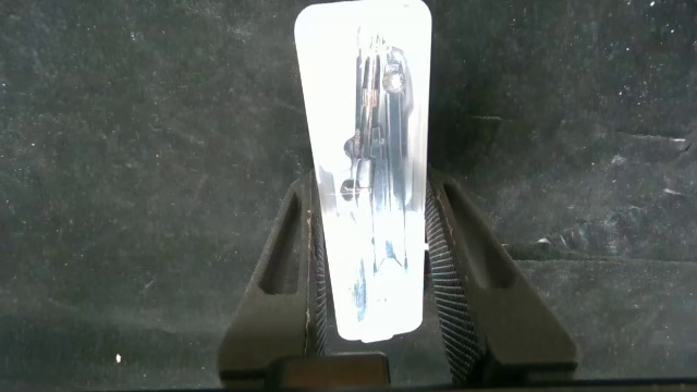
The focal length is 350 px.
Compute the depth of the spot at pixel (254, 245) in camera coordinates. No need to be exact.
13 centimeters

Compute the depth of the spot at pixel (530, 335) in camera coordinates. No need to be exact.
7 centimeters

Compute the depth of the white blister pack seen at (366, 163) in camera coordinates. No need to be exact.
11 centimeters

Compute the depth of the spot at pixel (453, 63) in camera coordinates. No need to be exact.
11 centimeters

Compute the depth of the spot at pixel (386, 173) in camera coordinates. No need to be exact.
11 centimeters

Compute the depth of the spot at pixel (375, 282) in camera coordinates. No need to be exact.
13 centimeters

